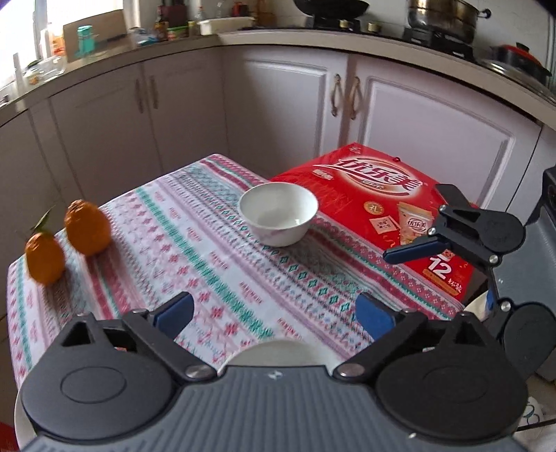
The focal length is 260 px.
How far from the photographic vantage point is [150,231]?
39.2 cm

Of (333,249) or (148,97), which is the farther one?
(148,97)

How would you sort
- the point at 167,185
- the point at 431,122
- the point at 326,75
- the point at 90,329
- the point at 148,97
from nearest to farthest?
the point at 90,329
the point at 167,185
the point at 431,122
the point at 326,75
the point at 148,97

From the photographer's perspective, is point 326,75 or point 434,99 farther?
point 326,75

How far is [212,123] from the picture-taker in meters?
1.132

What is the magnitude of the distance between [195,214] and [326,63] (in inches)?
24.51

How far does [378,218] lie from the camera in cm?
44.0

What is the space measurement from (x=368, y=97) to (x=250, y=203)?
1.822 ft

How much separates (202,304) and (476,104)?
2.414ft

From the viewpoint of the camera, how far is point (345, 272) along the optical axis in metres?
0.340

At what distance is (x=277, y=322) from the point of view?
285 millimetres

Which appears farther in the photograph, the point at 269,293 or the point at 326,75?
the point at 326,75

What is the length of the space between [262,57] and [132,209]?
30.02 inches

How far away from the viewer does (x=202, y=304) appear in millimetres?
301

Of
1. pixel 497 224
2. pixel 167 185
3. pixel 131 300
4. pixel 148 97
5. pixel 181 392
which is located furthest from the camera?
pixel 148 97

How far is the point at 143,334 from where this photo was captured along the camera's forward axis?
0.252 feet

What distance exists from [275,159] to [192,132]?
405mm

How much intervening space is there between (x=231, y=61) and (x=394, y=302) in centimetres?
109.4

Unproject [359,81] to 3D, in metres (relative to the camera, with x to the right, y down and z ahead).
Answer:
(0.251, -0.454, 0.650)

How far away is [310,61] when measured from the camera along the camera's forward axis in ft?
2.297

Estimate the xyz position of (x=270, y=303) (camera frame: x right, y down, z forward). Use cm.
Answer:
(-0.6, 8.4, 30.6)

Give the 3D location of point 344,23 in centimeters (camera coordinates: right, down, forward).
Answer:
(22.4, -67.8, 60.7)

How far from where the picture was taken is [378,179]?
1.743 ft
